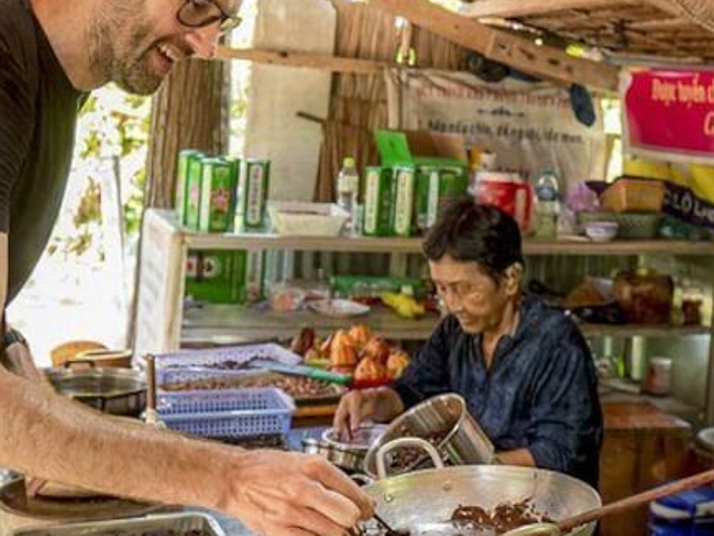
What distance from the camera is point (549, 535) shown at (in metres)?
1.58

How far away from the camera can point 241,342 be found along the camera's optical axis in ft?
19.8

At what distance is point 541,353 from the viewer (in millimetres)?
3589

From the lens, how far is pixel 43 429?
1.62 m

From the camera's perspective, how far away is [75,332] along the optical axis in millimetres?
7692

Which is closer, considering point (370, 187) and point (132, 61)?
point (132, 61)

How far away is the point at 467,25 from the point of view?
643 cm

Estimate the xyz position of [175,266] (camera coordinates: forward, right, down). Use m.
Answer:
(5.88, -0.92, -0.01)

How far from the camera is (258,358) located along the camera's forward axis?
467cm

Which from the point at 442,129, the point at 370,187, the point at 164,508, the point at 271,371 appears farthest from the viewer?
the point at 442,129

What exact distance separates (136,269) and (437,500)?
547cm

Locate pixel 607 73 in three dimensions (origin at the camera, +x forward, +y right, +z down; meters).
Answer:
(6.88, 1.53, -1.19)

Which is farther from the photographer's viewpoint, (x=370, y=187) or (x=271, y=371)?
(x=370, y=187)

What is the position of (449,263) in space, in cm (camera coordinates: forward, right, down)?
(360, 29, -2)

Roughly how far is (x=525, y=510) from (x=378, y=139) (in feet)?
15.9

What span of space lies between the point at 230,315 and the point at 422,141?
1.69m

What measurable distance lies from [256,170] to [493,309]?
2678mm

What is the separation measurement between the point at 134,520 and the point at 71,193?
5.30 meters

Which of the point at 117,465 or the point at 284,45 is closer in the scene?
the point at 117,465

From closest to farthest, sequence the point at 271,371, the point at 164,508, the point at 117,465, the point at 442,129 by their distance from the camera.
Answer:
the point at 117,465 < the point at 164,508 < the point at 271,371 < the point at 442,129

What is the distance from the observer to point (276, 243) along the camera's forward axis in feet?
19.5

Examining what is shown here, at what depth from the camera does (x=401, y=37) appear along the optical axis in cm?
730

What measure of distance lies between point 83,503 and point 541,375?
1.43 meters
